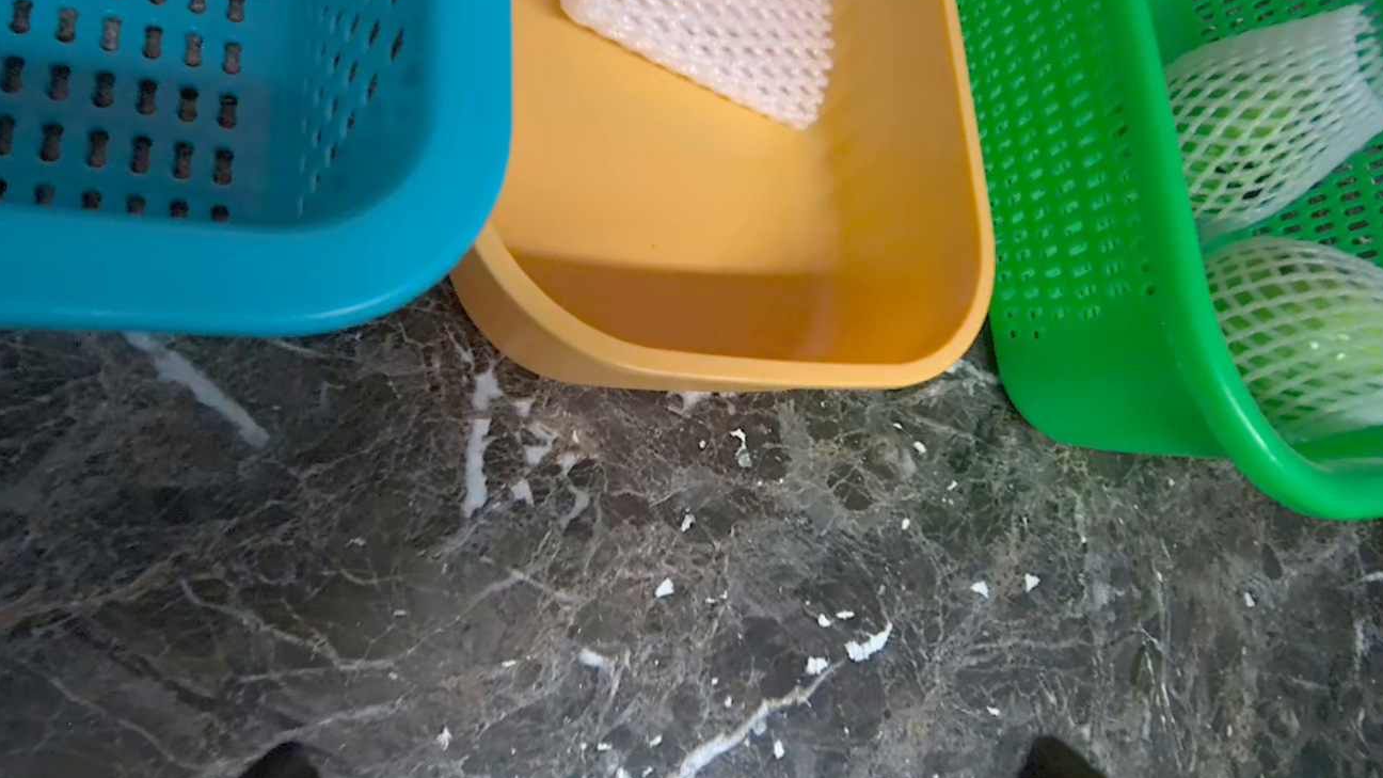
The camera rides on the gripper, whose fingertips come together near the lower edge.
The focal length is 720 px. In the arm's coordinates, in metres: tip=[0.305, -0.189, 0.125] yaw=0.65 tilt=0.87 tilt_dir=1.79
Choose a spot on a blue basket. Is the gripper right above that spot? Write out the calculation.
Blue basket: at (85, 18)
Spot straight below the gripper: (476, 695)
Gap right in the picture ≈ -0.109 m
Gap up in the picture ≈ 0.154 m
Picture right, in the arm's axes = (cos(yaw), sin(yaw)) = (cos(0.65), sin(0.65)) = (0.796, 0.605)
Picture up, in the arm's axes = (-sin(yaw), cos(yaw)) = (-0.605, 0.796)
Move = gap right × picture right + gap up × picture up = -0.109 × (0.796, 0.605) + 0.154 × (-0.605, 0.796) = (-0.180, 0.057) m
Target = tip + move = (0.305, -0.189) + (-0.180, 0.057) = (0.125, -0.132) m
Length of the move = √((-0.180)² + 0.057²) = 0.189 m
Lined up (within 0.02 m)? 0.189 ≥ 0.02, so no
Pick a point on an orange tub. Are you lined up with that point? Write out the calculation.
Orange tub: at (704, 249)
Spot straight below the gripper: (476, 695)
Gap right in the picture ≈ 0.068 m
Gap up in the picture ≈ 0.131 m
Picture right, in the arm's axes = (cos(yaw), sin(yaw)) = (cos(0.65), sin(0.65)) = (0.796, 0.605)
Picture up, in the arm's axes = (-sin(yaw), cos(yaw)) = (-0.605, 0.796)
Move = gap right × picture right + gap up × picture up = 0.068 × (0.796, 0.605) + 0.131 × (-0.605, 0.796) = (-0.025, 0.145) m
Target = tip + move = (0.305, -0.189) + (-0.025, 0.145) = (0.280, -0.044) m
Length of the move = √((-0.025)² + 0.145²) = 0.147 m
Lined up (within 0.02 m)? 0.147 ≥ 0.02, so no
